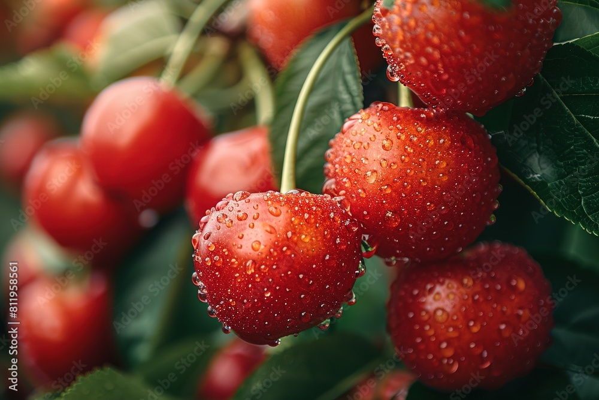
How far from the camera would you say the green stem at pixel (304, 98) is? Roughly is fine. Don't use digits. Twelve centimetres.
How far from the camera would you say the green leaf at pixel (319, 107) is? Roughly is fine. Don't use digits. Thirteen centimetres.
How far from the camera would you say the ripe red cherry at pixel (415, 179) is? Roughly is fine. Don't use digits. Eleven centimetres.
How far from the camera would you say the spot at pixel (393, 11) is? Roughly is fine. Don't use digits. Ten centimetres.
How far from the camera would you say the spot at pixel (157, 126) is? Roughly is fine. Don't use digits. Sixteen centimetres.
